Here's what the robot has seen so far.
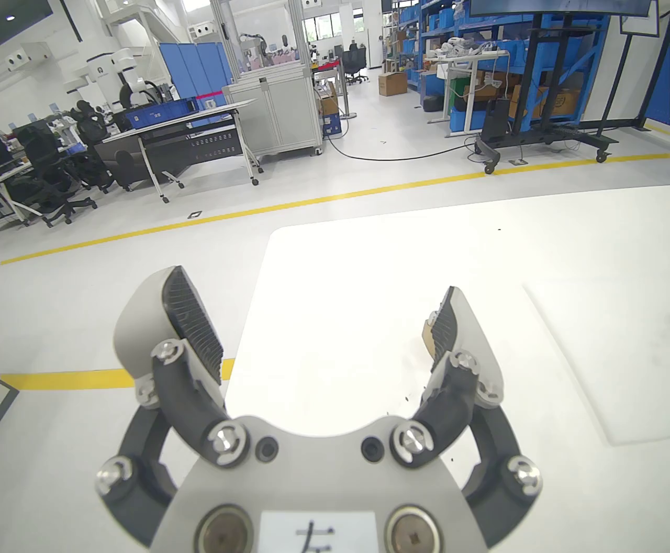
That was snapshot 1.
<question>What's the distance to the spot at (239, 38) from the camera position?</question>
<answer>7.6 ft</answer>
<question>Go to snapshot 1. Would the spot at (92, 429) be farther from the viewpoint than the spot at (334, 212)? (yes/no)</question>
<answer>No</answer>
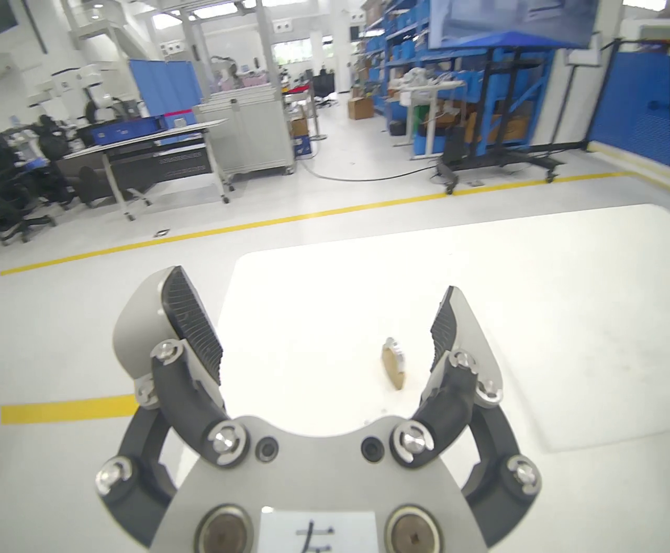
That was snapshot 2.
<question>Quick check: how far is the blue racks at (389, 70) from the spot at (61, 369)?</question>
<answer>18.7 ft</answer>
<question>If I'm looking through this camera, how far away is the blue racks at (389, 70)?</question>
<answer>13.9 ft</answer>
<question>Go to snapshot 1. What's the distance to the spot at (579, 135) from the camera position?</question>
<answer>5.9 ft</answer>
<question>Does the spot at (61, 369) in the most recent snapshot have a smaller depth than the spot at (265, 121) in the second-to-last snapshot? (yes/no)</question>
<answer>Yes</answer>
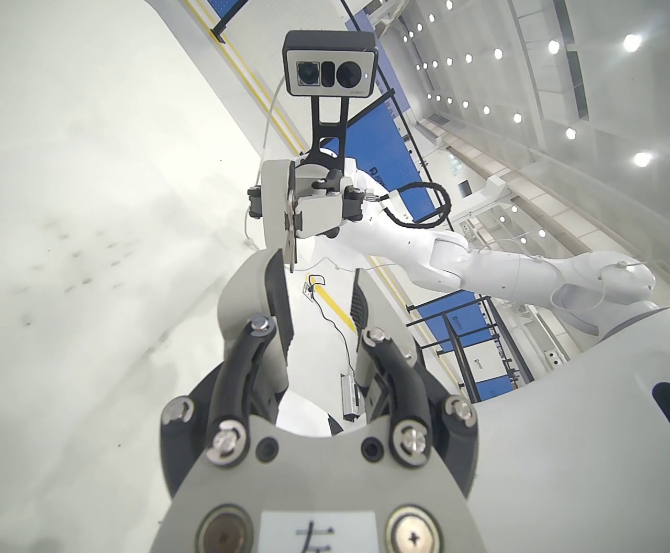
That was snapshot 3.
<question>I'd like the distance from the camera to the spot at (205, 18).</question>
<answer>6.9 ft</answer>
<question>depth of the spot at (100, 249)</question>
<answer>0.7 ft</answer>
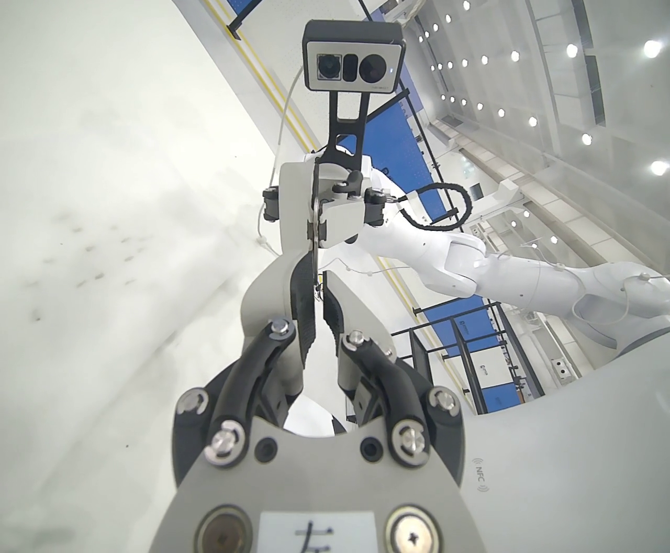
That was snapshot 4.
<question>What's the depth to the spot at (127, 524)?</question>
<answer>0.5 ft</answer>
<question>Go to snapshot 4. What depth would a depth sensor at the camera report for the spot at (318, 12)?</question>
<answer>6.8 ft</answer>
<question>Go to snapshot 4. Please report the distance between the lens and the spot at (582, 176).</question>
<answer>13.4 ft</answer>
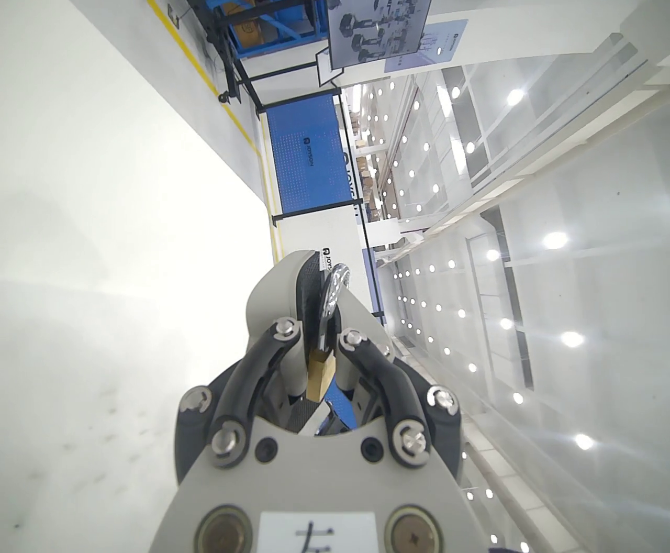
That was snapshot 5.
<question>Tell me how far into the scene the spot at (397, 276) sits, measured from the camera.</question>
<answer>40.7 ft</answer>
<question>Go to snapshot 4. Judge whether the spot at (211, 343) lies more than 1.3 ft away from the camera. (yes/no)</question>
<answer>No</answer>
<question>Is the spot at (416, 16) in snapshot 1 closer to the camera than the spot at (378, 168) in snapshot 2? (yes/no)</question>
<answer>No</answer>
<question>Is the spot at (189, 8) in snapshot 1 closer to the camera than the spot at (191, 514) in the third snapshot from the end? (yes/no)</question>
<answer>No</answer>
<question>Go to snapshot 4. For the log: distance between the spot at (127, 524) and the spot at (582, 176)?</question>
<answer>21.1 ft</answer>
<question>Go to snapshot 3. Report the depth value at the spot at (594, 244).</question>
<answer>12.8 ft</answer>
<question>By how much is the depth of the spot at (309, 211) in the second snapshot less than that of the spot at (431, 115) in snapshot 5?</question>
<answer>23.2 ft</answer>
